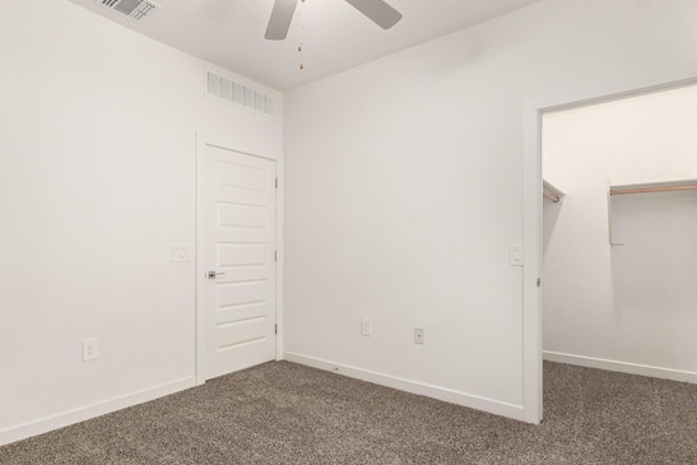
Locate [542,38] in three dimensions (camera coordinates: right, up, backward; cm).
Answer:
(118, 118, -259)

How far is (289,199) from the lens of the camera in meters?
3.85

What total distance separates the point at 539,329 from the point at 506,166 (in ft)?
3.43

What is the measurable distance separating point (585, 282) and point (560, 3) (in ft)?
7.80

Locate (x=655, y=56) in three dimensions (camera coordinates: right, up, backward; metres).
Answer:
(1.61, 0.92, -2.26)

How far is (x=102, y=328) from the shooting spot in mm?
2546

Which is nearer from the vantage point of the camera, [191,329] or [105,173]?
[105,173]

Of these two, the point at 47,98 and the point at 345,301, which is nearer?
the point at 47,98

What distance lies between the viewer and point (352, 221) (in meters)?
3.40

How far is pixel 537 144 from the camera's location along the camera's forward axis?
102 inches

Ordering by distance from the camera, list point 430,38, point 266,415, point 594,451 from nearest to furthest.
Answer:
1. point 594,451
2. point 266,415
3. point 430,38

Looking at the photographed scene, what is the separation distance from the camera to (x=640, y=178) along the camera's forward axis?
353 cm

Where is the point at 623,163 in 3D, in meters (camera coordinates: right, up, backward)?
(2.35, 0.58, -3.62)

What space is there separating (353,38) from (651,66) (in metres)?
1.80

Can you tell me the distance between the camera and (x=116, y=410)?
2560mm

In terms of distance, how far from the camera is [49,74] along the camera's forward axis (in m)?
2.36

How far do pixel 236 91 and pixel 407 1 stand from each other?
5.34 feet

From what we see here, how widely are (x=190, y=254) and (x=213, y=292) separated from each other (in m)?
0.38

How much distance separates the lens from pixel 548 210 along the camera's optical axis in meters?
3.97

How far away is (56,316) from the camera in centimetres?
233

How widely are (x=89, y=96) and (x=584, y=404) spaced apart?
3.84 meters

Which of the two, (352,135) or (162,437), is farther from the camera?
(352,135)

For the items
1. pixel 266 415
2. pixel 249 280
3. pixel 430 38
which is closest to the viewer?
pixel 266 415
